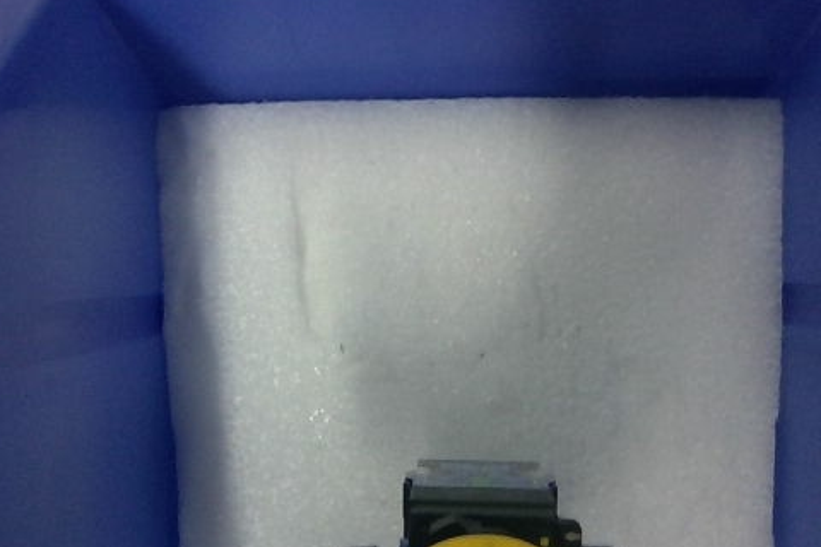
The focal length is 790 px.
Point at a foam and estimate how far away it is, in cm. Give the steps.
Location: (537, 279)
Edge pixels: (171, 400), (777, 378)
Span in the image = sqrt((777 - 171)^2 + (400 - 378)^2) = 606 px
Physical span: about 16.9 cm
Distance = focal length * physical span / span in the image = 790 * 16.9 / 606 = 22.0 cm
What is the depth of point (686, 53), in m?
0.203
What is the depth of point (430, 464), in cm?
21.7
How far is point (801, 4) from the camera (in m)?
0.186
